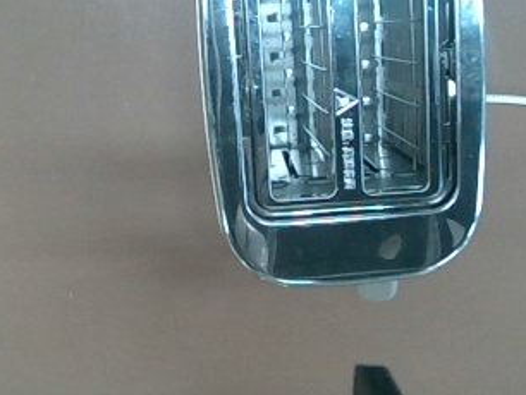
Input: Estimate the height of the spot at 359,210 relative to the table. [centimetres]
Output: 18.3 cm
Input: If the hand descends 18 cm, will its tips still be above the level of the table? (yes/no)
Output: yes
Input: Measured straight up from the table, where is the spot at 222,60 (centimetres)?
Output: 18.2 cm
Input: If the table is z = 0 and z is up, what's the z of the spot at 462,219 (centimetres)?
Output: 18.2 cm
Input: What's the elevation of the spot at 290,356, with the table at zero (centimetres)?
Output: 0.0 cm
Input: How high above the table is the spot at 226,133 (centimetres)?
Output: 18.1 cm
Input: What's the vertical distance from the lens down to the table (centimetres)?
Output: 55.0 cm
